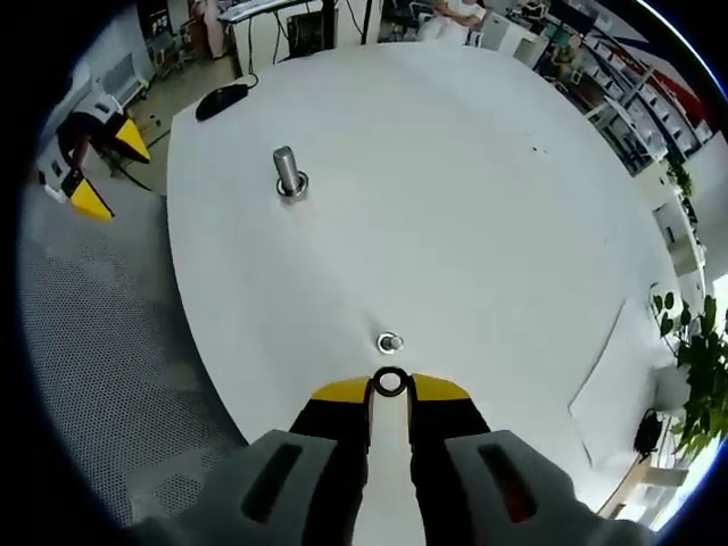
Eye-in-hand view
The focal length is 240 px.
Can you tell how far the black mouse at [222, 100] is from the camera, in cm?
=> 28.9
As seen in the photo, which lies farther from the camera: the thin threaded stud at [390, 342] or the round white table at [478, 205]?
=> round white table
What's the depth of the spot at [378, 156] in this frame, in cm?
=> 28.2
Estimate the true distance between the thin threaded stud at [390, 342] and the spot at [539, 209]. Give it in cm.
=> 28.7
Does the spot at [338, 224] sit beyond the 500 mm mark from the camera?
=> no
